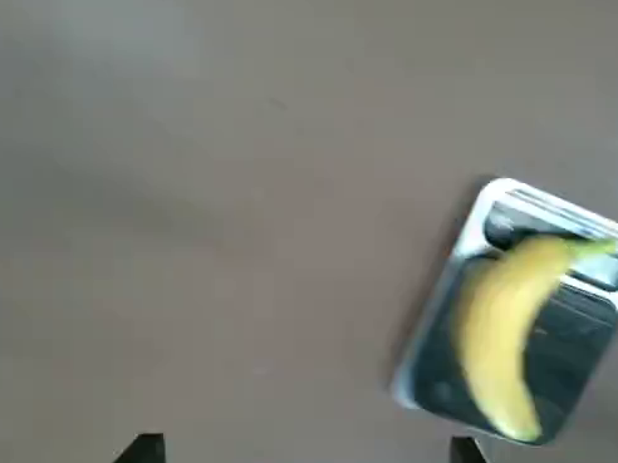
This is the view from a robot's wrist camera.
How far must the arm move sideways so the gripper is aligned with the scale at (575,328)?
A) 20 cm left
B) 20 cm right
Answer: B
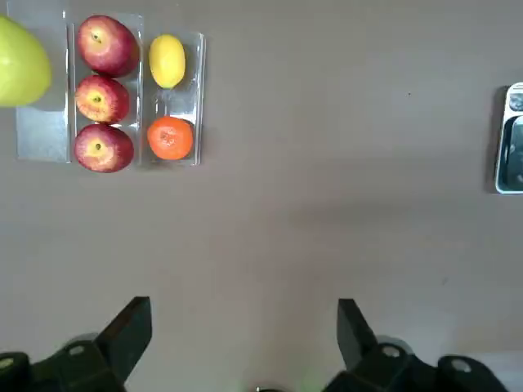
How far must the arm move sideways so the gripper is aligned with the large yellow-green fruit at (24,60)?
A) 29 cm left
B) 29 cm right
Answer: A
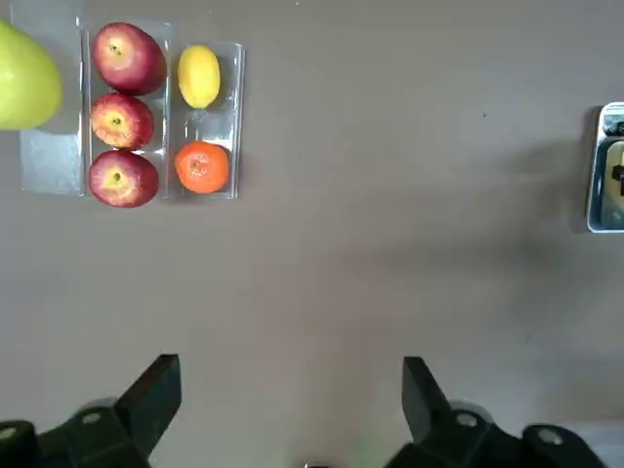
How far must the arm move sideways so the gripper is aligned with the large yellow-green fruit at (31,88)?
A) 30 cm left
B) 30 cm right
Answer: A
